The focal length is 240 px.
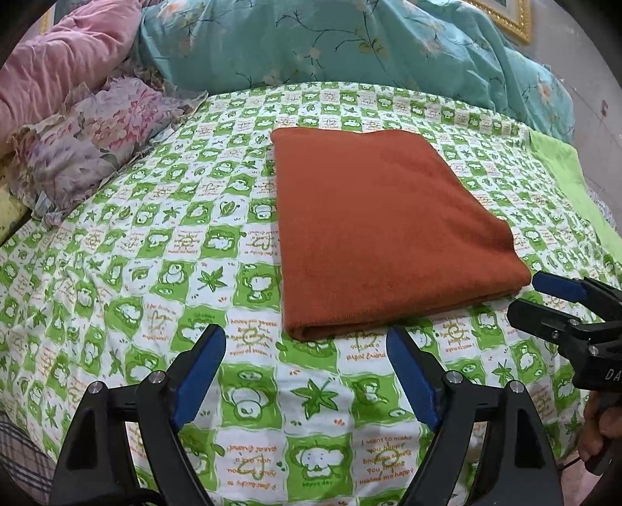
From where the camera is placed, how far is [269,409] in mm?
124

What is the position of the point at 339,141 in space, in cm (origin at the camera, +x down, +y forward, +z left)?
(-15.3, 30.7, -3.9)

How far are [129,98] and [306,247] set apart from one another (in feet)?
1.71

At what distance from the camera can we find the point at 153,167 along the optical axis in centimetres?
32.8

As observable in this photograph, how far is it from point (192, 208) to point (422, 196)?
0.838ft

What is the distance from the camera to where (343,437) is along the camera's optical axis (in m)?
0.11

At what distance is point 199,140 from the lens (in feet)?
1.25

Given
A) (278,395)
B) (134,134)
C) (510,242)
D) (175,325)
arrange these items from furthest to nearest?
(134,134) → (510,242) → (175,325) → (278,395)

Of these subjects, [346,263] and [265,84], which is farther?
[265,84]

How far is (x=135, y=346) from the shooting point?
0.453 feet

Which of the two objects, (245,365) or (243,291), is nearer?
(245,365)

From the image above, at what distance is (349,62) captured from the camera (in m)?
0.41

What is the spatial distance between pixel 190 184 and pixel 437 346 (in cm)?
33.5

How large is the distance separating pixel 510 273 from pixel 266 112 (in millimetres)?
464

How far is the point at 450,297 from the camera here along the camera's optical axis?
0.17 metres

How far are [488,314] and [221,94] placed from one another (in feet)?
2.06

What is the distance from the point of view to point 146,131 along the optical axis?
0.36 metres

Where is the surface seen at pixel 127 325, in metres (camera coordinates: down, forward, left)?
(0.057, 0.149, 0.149)

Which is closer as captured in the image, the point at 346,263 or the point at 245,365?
the point at 245,365

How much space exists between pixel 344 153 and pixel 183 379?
282 mm

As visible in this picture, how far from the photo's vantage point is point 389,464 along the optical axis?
99 mm

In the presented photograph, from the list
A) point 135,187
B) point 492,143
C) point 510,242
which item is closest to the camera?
point 510,242

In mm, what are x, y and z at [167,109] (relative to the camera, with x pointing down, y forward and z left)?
(-315, 391, 307)
